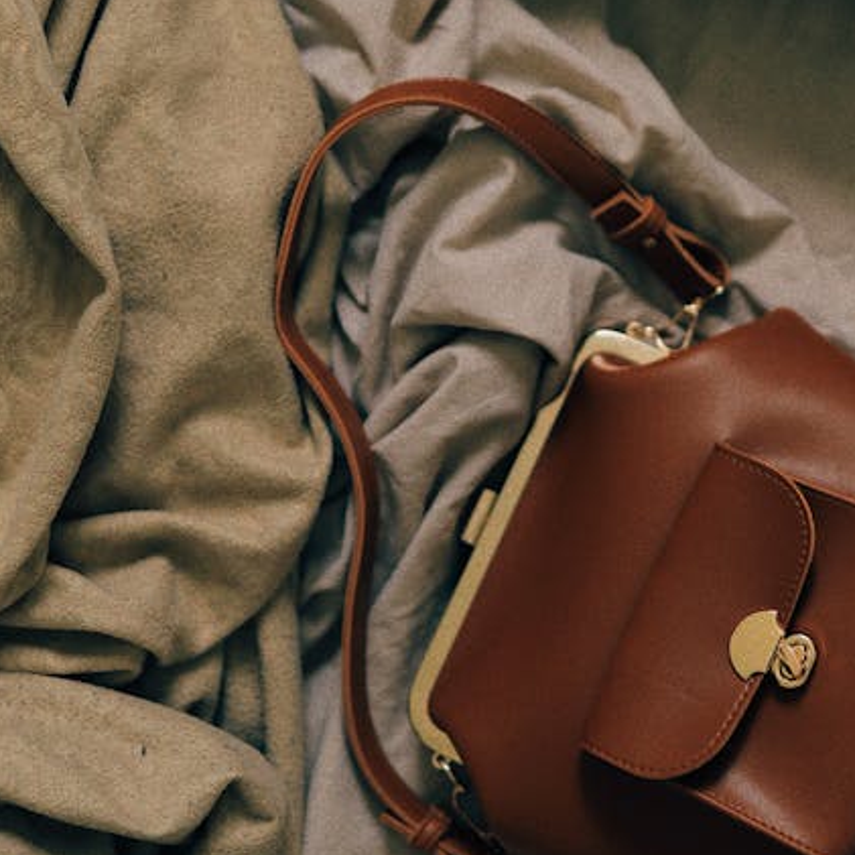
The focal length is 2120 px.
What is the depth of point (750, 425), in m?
0.710
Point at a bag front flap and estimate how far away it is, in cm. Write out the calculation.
Pixel: (780, 654)
Endpoints: (717, 807), (845, 496)
Size in the image = sqrt((845 - 717)^2 + (807 - 496)^2) = 336 px
Physical size: about 10.7 cm
Distance from the camera = focal length * physical size / size in the image = 2120 * 10.7 / 336 = 67.5 cm
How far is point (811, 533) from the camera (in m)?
0.671
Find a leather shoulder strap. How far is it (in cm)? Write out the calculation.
Pixel: (358, 457)
Endpoints: (392, 827), (508, 100)
Size in the image = sqrt((508 - 392)^2 + (827 - 100)^2) = 736 px
Physical size: about 26.0 cm
Distance from the camera = focal length * physical size / size in the image = 2120 * 26.0 / 736 = 74.9 cm
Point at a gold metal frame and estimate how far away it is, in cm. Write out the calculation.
Pixel: (500, 520)
Endpoints: (413, 726), (610, 330)
Size in the image = sqrt((610 - 413)^2 + (726 - 330)^2) = 442 px
Physical size: about 15.8 cm
Distance from the camera = focal length * physical size / size in the image = 2120 * 15.8 / 442 = 75.8 cm
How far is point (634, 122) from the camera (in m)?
0.755
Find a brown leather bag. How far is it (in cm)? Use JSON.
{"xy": [713, 614], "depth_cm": 68.0}
